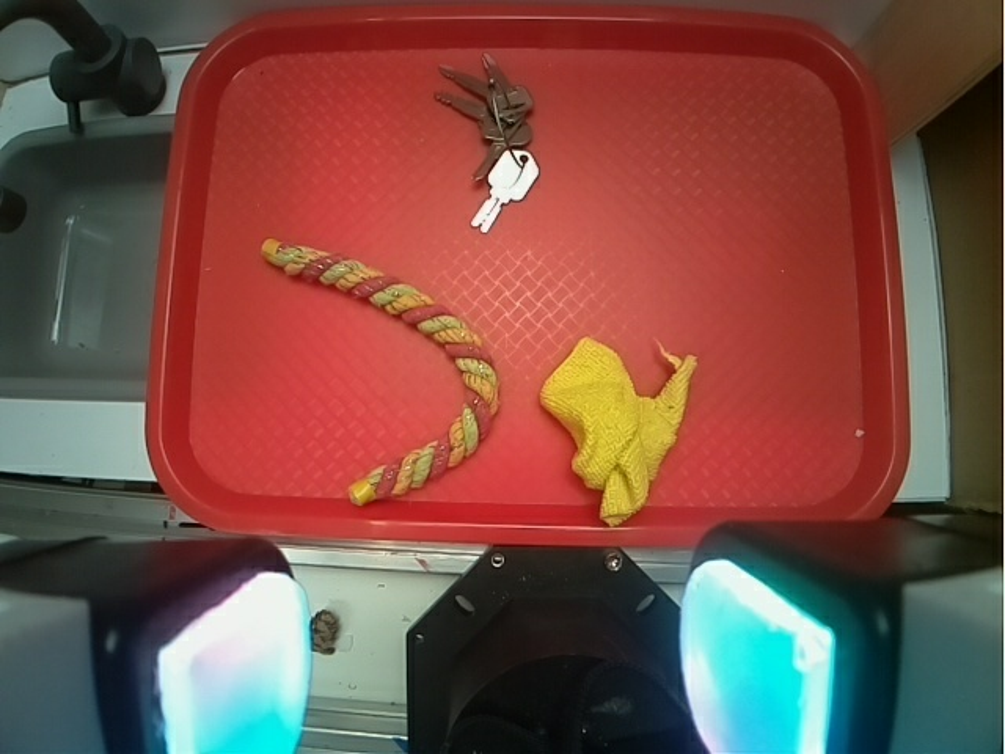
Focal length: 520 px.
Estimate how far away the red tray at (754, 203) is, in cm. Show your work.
Real size ≈ 42.1 cm
Edges: (161, 270), (901, 280)
Size in the image = √((901 − 161)² + (280 − 270)²) = 740 px
Distance = focal length × real size ÷ size in the image = 520 × 42.1 ÷ 740 = 29.6 cm
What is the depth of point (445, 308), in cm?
28.3
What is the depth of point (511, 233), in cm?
29.4
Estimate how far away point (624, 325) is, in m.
0.288
